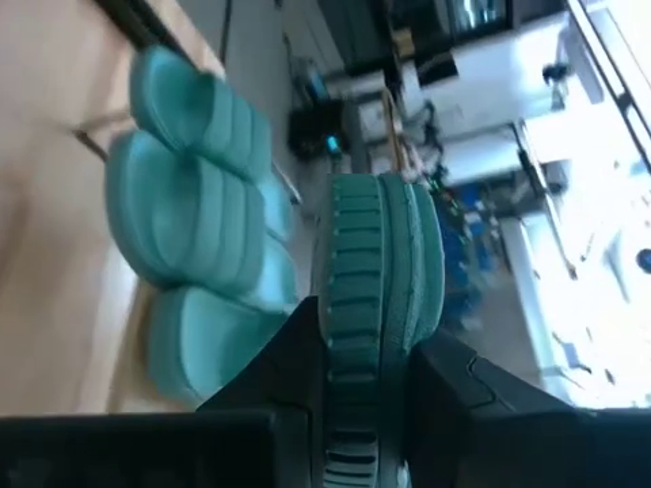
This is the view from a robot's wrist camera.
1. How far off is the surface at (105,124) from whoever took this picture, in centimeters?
52.3 cm.
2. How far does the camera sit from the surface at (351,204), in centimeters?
9.6 cm.
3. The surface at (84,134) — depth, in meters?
0.489 m.
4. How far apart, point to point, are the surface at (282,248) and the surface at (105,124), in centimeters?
26.6 cm.
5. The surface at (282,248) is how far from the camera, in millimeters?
483 mm.
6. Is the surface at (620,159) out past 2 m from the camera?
Yep.
